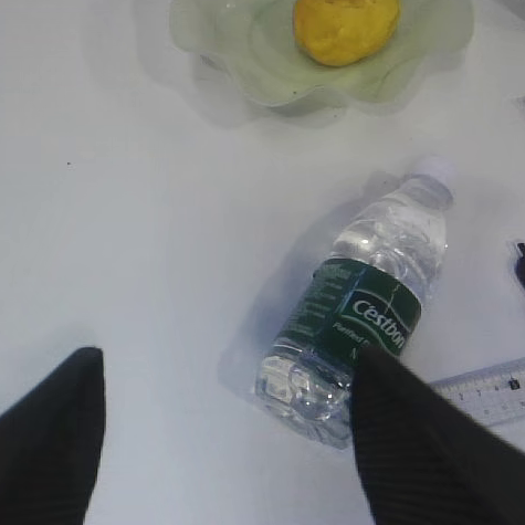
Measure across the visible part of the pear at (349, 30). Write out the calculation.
Real size ~ 7.0 cm
Edges: (294, 30), (395, 30)
Size in pixels = 395 - 294 = 101 px
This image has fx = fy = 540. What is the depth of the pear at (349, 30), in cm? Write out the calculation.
Depth = focal length * real size / size in pixels = 540 * 7.0 / 101 = 37.4 cm
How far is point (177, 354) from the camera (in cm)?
32.6
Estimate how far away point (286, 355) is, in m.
0.27
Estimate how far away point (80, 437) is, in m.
0.10
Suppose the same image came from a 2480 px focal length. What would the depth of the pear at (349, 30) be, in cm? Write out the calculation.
Depth = focal length * real size / size in pixels = 2480 * 7.0 / 101 = 171.9 cm
